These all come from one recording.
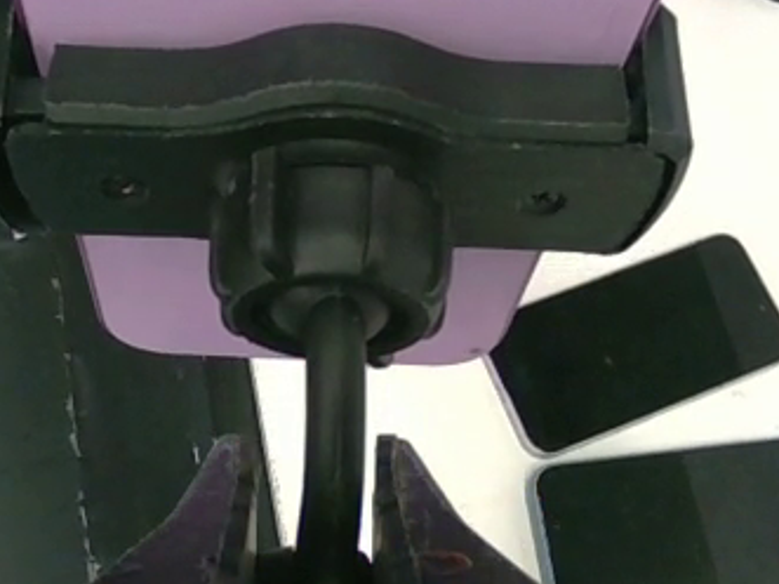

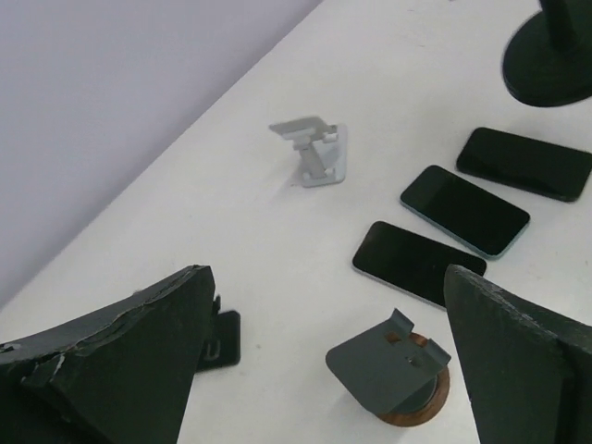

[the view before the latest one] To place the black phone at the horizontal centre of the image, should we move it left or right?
left

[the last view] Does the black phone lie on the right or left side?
right

